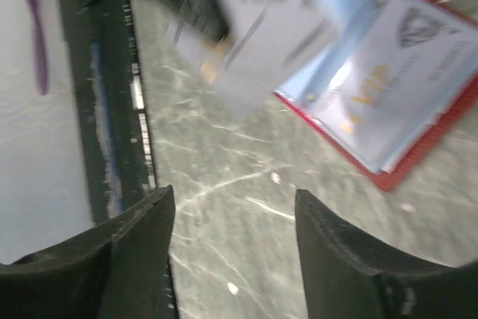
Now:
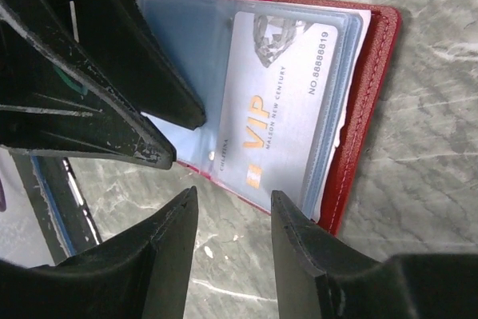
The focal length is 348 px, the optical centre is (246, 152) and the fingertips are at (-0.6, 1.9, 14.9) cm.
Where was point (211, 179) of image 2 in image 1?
[305, 117]
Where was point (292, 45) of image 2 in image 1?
[432, 40]
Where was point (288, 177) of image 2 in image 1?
[381, 133]
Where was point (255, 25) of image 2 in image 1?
[405, 14]
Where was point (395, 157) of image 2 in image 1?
out of view
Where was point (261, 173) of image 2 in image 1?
[358, 123]
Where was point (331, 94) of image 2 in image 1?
[451, 83]
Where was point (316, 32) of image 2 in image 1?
[456, 38]
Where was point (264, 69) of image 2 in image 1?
[398, 49]
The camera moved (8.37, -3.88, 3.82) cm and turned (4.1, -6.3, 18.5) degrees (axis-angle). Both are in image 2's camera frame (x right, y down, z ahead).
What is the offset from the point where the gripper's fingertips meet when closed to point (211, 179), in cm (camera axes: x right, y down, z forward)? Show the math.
In image 1: (305, 117)
Lens distortion: small
Without the rotation = (305, 117) rotated by (-4.1, 6.3, -18.5) degrees = (334, 118)
Shift in x = 334 − 211 = 123 px
Pixels from centre = 334 − 246 = 88 px
Depth = (focal length × move right − pixels from centre × move ahead) ÷ shift = (348 × 8.37 − 88 × 3.82) ÷ 123 = (2912.76 − 336.16) ÷ 123 = 2576.6 ÷ 123 = 20.9 cm
Right of the camera = (x − centre x) × depth ÷ focal length = (211 − 246) × 20.9 ÷ 348 = -2.1 cm
Down from the camera = (y − centre y) × depth ÷ focal length = (179 − 152) × 20.9 ÷ 348 = 1.6 cm
Offset = (right, down, depth) − fingertips = (-2.1, 1.6, 20.9) − (-0.6, 1.9, 14.9) = (-1.5, -0.3, 6.0) cm
Between the fingers? no
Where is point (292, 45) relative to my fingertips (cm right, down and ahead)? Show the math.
In image 1: (432, 40)
Lens distortion: small
Without the rotation = (432, 40) rotated by (-4.1, 6.3, -18.5) degrees = (434, 0)
Shift in x = 434 − 292 = 142 px
Pixels from centre = 434 − 246 = 188 px
Depth = (focal length × move right − pixels from centre × move ahead) ÷ shift = (348 × 8.37 − 188 × 3.82) ÷ 142 = (2912.76 − 718.16) ÷ 142 = 2194.6 ÷ 142 = 15.5 cm
Right of the camera = (x − centre x) × depth ÷ focal length = (292 − 246) × 15.5 ÷ 348 = 2.0 cm
Down from the camera = (y − centre y) × depth ÷ focal length = (45 − 152) × 15.5 ÷ 348 = -4.8 cm
Offset = (right, down, depth) − fingertips = (2.0, -4.8, 15.5) − (-0.6, 1.9, 14.9) = (2.6, -6.7, 0.6) cm
Between the fingers? no
